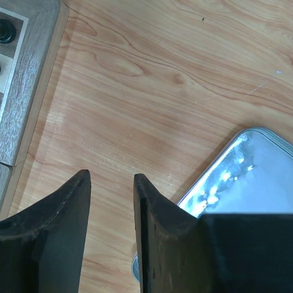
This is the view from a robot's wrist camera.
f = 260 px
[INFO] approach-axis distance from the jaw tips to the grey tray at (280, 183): 1.7 in
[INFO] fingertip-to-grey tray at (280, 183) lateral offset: Right: 5.9 in
